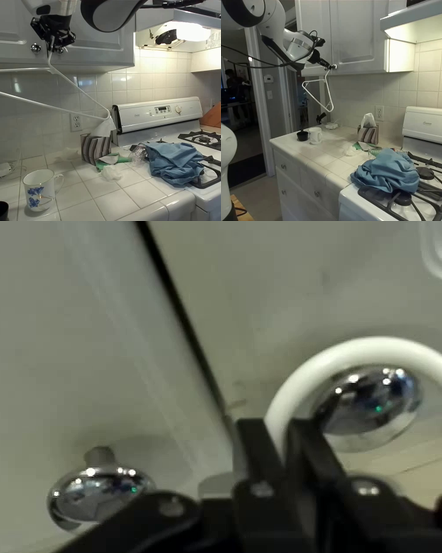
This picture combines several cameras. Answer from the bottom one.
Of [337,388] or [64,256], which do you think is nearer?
[64,256]

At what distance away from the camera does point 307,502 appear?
144 mm

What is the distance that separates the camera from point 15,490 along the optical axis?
190 mm

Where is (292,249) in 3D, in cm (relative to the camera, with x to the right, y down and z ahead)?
(1.7, -3.3, 15.4)

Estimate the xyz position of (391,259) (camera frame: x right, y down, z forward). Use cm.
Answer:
(4.2, -3.2, 16.2)

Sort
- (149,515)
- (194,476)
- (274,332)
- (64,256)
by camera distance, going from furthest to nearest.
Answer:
(194,476), (274,332), (64,256), (149,515)

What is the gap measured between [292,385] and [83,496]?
2.56 inches

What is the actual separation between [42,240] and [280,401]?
2.94 inches

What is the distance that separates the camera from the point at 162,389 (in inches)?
6.89

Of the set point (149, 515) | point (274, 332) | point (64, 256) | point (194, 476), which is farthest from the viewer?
point (194, 476)

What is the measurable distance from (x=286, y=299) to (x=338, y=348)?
0.066ft

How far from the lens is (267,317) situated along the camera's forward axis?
167 mm

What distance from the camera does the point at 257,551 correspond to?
0.331ft

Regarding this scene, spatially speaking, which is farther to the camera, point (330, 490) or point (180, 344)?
point (180, 344)

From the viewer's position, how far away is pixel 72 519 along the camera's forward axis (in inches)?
7.06

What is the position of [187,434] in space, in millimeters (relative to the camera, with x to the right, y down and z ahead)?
(-10, 14, 190)

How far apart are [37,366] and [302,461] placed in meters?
0.070

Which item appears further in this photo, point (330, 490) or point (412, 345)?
point (412, 345)

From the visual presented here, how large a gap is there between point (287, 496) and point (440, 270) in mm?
78

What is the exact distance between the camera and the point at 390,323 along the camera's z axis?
176 millimetres

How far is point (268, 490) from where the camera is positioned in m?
0.127

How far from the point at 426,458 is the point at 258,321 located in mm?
614

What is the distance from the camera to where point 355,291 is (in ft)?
0.548
